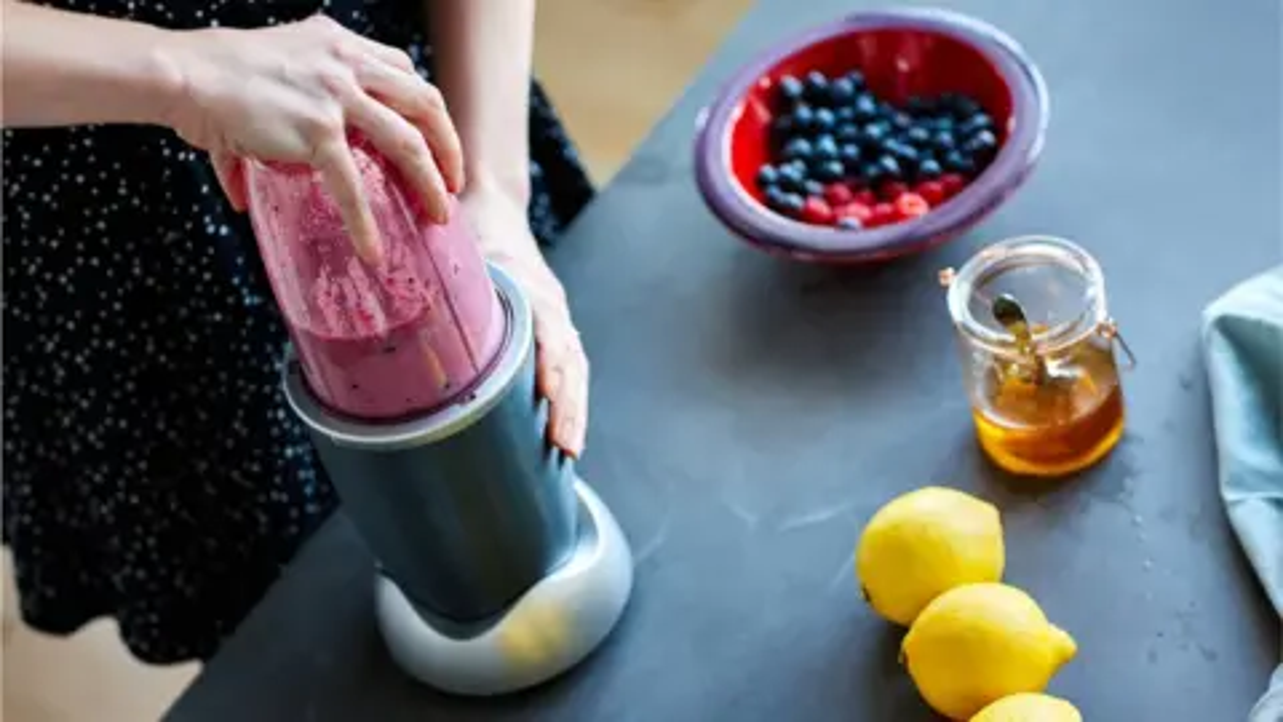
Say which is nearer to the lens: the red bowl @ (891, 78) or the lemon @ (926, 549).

The lemon.

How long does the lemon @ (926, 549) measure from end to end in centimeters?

Roughly 7 cm.

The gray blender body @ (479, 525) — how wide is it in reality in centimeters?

Roughly 11 cm.

